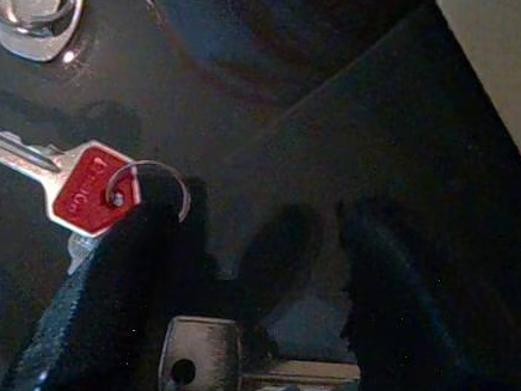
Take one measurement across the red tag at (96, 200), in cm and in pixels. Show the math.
True size ≈ 1.9 cm
Edges: (80, 229), (122, 157)
Apparent size = √((122 − 80)² + (229 − 157)²) = 83 px
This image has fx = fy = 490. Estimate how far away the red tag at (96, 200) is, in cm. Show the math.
Depth = focal length × true size / apparent size = 490 × 1.9 / 83 = 11.2 cm
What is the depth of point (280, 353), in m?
0.12
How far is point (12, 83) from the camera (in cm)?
12.6
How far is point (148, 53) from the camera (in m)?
0.13
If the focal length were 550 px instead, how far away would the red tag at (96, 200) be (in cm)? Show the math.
Depth = focal length × true size / apparent size = 550 × 1.9 / 83 = 12.6 cm
